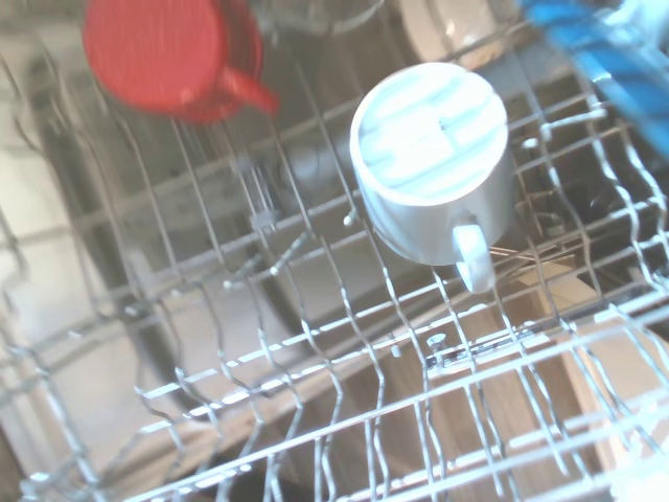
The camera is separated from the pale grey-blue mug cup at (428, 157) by 306 mm.
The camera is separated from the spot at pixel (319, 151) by 418 mm.
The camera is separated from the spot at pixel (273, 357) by 624 mm.
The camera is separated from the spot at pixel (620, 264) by 437 mm.
